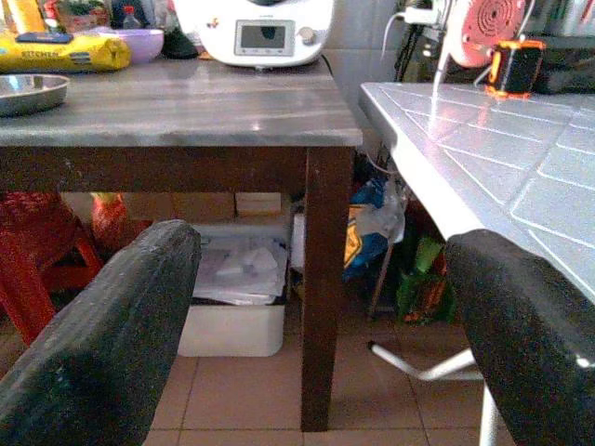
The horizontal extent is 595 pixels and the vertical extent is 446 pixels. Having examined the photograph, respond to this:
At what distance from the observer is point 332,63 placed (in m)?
1.020

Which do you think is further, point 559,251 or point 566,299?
point 559,251

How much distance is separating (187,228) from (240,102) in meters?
0.492

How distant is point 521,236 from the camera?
0.248 m

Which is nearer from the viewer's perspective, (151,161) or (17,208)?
(151,161)

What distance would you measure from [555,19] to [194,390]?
1.087 meters

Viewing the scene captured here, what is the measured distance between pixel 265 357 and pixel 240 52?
0.737 metres

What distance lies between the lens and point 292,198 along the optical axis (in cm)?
104.8

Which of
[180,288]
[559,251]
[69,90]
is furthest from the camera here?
[69,90]

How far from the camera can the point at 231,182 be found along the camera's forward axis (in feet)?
1.645

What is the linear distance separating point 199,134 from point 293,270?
0.594m

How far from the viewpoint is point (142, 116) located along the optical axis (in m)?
0.489

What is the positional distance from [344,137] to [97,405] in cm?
41.4

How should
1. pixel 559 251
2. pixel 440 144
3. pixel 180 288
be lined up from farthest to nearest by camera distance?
pixel 440 144, pixel 559 251, pixel 180 288

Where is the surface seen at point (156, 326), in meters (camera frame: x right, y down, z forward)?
(-0.027, 0.021, 0.073)

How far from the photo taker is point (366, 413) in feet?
2.847

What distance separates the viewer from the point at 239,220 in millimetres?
1035

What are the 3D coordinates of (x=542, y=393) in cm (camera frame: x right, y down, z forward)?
(4.2, 3.0, 6.4)

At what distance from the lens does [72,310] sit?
62 millimetres

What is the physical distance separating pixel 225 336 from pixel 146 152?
24.24 inches

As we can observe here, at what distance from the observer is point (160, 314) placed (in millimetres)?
75

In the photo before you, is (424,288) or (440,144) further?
(424,288)

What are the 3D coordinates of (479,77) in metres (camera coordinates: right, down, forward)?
(0.335, -0.257, 0.692)
